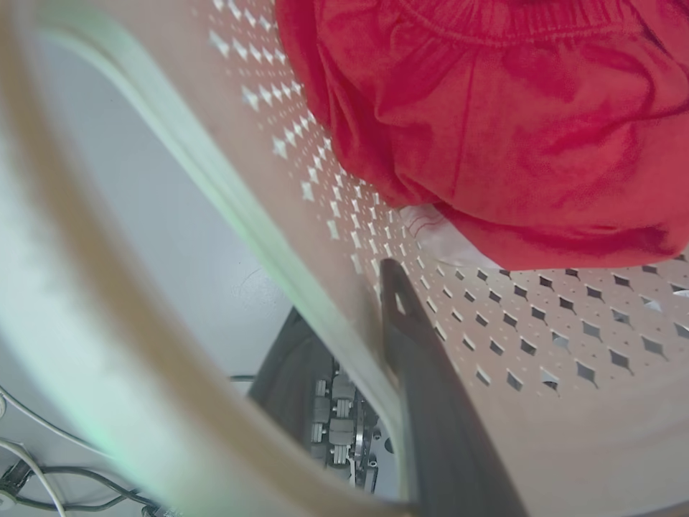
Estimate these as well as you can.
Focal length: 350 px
Judging by eye, the spot at pixel (358, 113) is 0.15 meters from the camera.
Judging by eye, the spot at pixel (400, 69) is 0.14 meters from the camera.
Judging by eye, the spot at pixel (564, 49) is 0.12 meters from the camera.
Judging by eye, the spot at pixel (580, 142) is 0.12 meters from the camera.
Judging by eye, the spot at pixel (679, 88) is 0.12 meters from the camera.
Judging by eye, the spot at pixel (604, 101) is 0.12 meters from the camera.
In camera coordinates, the spot at pixel (555, 65) has a depth of 0.12 meters.
The distance from the spot at pixel (400, 69) to the spot at pixel (564, 49) is 0.06 meters.
